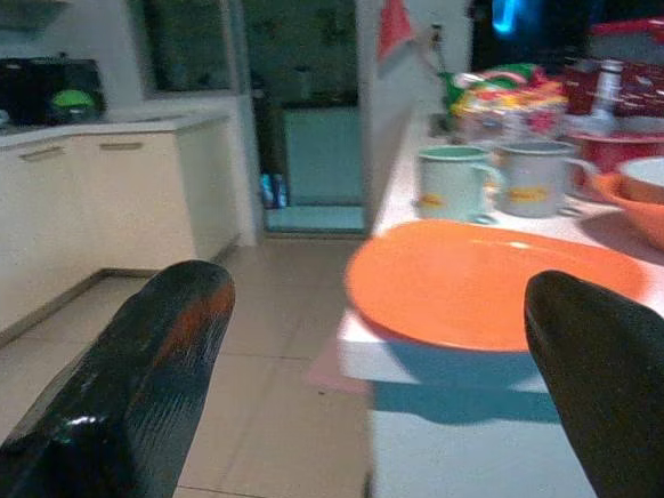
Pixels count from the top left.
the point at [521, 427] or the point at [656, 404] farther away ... The point at [521, 427]
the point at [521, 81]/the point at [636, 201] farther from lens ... The point at [521, 81]
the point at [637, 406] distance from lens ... 2.6 inches
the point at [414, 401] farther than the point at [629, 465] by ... 11.2 inches
